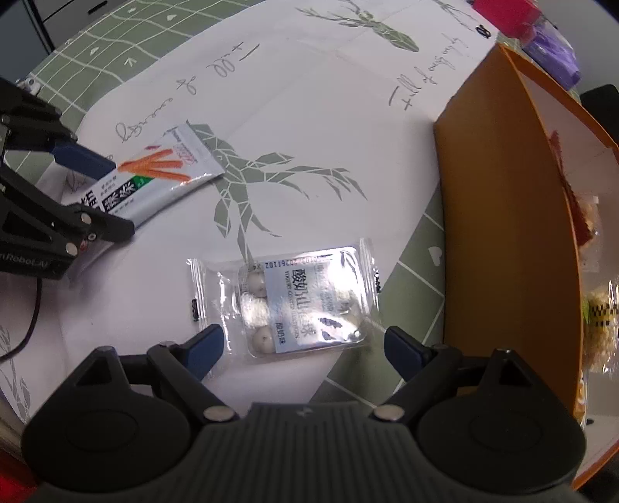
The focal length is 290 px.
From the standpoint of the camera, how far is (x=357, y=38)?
10.29 inches

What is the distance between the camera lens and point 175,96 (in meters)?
0.208

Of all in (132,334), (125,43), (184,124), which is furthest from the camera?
(125,43)

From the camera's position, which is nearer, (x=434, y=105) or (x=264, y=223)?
(x=264, y=223)

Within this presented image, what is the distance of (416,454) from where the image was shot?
0.138 ft

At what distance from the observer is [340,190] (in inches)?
8.15

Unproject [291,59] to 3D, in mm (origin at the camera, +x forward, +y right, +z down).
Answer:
(236, -14, -199)

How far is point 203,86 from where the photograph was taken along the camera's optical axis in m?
0.213

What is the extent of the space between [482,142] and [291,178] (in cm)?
14.2

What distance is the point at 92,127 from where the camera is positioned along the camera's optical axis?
0.189 m

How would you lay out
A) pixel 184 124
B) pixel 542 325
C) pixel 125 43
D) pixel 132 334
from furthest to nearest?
1. pixel 125 43
2. pixel 184 124
3. pixel 132 334
4. pixel 542 325

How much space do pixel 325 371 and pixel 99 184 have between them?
206mm

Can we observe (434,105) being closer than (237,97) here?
No

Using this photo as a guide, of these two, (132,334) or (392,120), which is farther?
(392,120)

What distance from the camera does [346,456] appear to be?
0.043 m

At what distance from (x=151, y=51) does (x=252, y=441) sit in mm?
351

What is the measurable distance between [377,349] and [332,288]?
52 millimetres

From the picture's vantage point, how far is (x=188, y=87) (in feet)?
0.693

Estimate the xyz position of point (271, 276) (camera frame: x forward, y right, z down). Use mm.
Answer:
(185, -22, 10)

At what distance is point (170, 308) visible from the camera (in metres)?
0.170

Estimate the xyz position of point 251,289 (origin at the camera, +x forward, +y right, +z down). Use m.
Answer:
(0.181, -0.034, 0.018)

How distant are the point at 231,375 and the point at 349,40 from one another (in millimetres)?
350

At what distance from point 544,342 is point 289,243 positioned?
6.48 inches
